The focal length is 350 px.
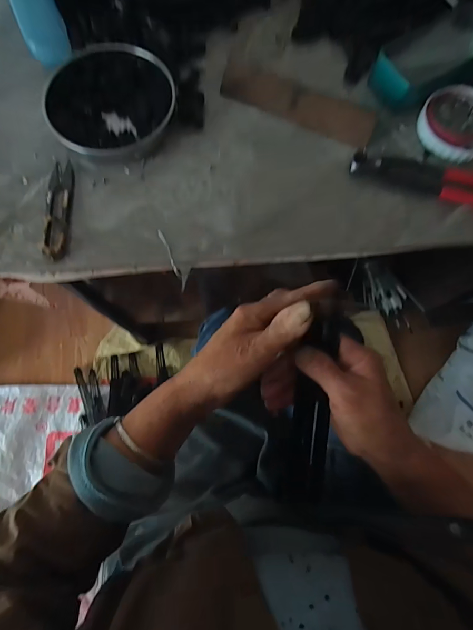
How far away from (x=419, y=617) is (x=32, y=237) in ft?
1.466

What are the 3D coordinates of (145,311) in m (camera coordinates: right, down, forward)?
(-0.287, -0.012, 1.104)

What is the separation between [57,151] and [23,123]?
2.26 inches

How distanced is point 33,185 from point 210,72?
0.814 feet

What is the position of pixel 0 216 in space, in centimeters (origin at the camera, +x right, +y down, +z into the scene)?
(-25.2, -10.5, 37.3)

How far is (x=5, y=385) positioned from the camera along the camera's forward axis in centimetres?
109.7

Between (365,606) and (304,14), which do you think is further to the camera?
(304,14)

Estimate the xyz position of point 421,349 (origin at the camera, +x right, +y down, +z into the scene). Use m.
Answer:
(0.594, 0.111, 1.121)

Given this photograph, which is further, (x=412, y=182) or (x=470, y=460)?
(x=470, y=460)

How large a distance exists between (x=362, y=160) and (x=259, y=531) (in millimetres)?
392

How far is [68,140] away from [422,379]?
1.124m

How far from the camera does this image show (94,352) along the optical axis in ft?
3.754

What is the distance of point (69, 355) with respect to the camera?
1125 millimetres

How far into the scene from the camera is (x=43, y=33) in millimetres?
419

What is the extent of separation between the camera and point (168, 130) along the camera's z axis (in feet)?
1.332

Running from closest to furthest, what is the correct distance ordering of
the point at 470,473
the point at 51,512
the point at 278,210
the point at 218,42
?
the point at 51,512 → the point at 278,210 → the point at 218,42 → the point at 470,473

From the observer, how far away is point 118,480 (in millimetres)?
252

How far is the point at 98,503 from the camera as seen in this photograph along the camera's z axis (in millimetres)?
248

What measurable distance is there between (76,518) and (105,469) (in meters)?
0.041

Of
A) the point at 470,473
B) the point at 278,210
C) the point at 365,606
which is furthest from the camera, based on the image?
the point at 470,473

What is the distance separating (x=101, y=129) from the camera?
1.357ft

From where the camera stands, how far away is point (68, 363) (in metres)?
1.123

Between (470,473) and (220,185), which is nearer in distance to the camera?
(220,185)
